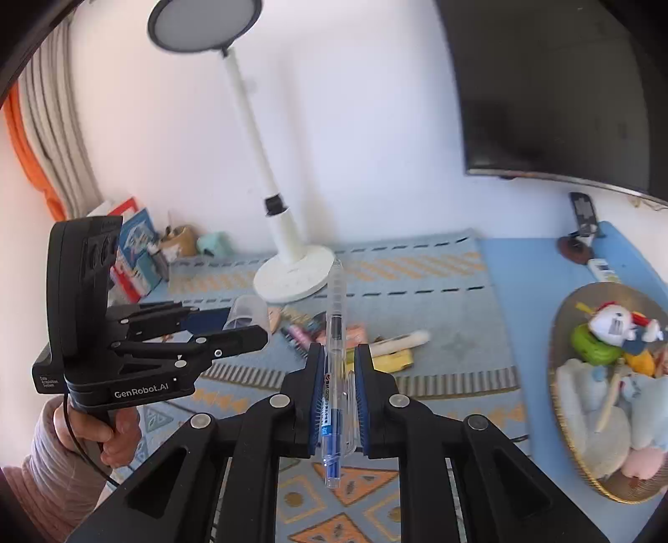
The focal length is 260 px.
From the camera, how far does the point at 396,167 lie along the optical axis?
40.1cm

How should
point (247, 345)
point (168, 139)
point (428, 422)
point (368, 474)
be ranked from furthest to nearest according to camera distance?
point (168, 139) → point (368, 474) → point (247, 345) → point (428, 422)

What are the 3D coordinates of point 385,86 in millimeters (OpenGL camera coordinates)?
(73, 315, -312)

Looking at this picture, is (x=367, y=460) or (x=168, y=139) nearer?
(x=367, y=460)

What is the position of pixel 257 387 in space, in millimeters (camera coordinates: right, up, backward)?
(-104, -129, -297)

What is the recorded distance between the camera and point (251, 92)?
1.134 ft

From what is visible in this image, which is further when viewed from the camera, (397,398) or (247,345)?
(247,345)

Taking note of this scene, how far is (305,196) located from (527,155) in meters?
0.39

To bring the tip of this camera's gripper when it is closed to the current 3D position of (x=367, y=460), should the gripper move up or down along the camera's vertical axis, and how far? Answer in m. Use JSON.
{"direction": "down", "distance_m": 0.129}

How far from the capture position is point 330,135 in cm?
38.7

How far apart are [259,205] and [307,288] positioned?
22.6 centimetres

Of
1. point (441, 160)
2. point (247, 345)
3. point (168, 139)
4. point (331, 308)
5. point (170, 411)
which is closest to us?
point (331, 308)

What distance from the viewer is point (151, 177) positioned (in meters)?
0.50

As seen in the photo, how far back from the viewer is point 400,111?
1.101 ft

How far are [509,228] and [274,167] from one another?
1.533 feet

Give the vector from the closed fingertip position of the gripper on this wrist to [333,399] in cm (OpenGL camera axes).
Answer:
(-0.4, -1.3, 2.4)

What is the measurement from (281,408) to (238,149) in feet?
1.65

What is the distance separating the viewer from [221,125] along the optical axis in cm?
39.6

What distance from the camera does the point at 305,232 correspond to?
20.54 inches

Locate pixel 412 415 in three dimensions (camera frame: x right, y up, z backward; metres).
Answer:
(0.022, -0.040, -0.070)

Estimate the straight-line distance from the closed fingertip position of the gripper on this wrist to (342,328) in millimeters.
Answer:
15

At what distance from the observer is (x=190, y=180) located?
0.49 meters

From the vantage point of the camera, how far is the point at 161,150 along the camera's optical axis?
0.44 m

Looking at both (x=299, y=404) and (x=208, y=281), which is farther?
(x=208, y=281)

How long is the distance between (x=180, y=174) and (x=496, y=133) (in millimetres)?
624

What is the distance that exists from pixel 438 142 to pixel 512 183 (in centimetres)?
15.4

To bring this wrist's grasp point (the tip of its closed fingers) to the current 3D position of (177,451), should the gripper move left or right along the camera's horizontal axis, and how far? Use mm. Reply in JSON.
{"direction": "left", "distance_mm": 47}
